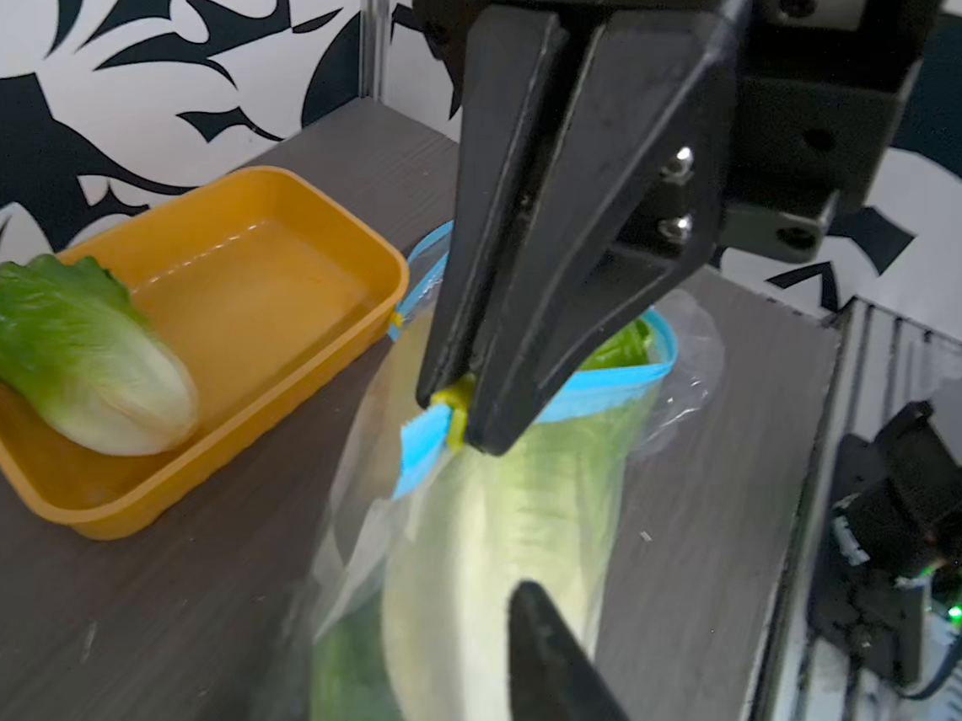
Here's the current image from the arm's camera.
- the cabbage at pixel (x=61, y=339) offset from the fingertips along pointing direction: 293 millimeters
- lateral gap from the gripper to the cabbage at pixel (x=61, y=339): 248 millimeters to the left
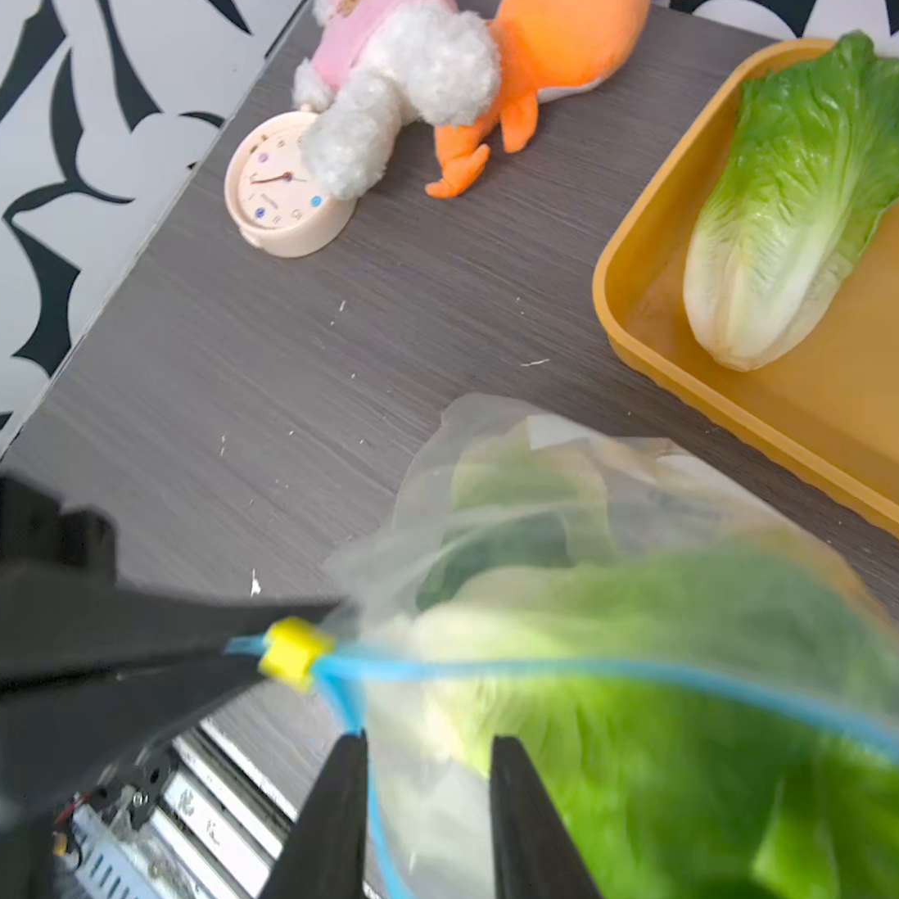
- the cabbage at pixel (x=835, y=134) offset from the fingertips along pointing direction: 296 millimeters
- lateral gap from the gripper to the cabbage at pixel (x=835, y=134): 223 millimeters to the right
